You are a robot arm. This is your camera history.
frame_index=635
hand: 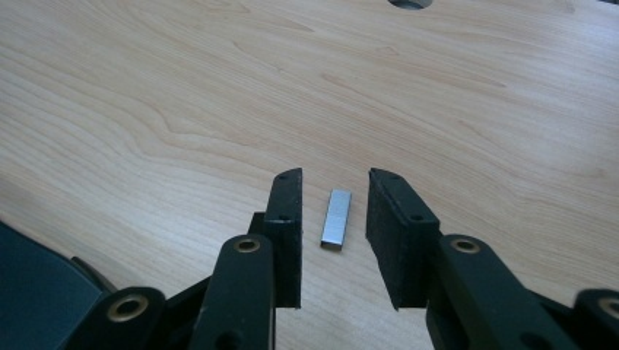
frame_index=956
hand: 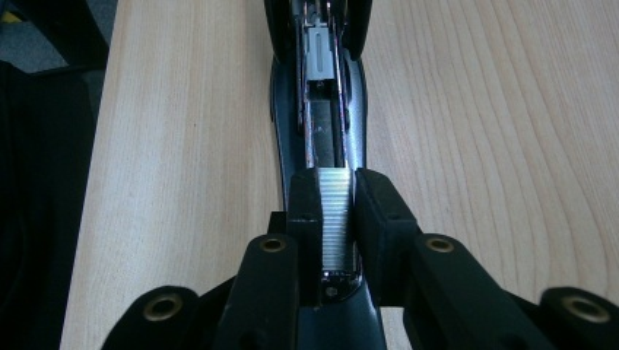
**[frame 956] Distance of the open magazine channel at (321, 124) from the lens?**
6 inches

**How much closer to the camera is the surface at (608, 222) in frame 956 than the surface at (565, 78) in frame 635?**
4 inches

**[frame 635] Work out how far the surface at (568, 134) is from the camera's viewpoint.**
9 inches

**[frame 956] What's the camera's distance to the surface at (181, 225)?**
6 inches

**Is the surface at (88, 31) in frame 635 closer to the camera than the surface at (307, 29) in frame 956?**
nope

